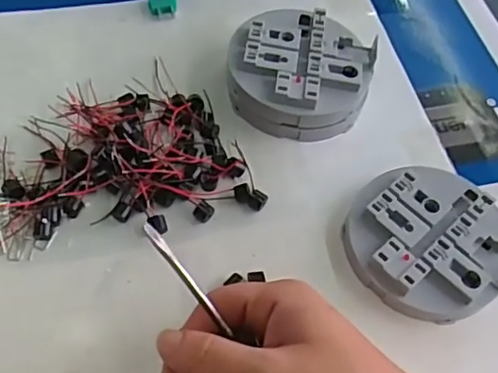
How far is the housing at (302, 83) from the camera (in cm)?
42.9
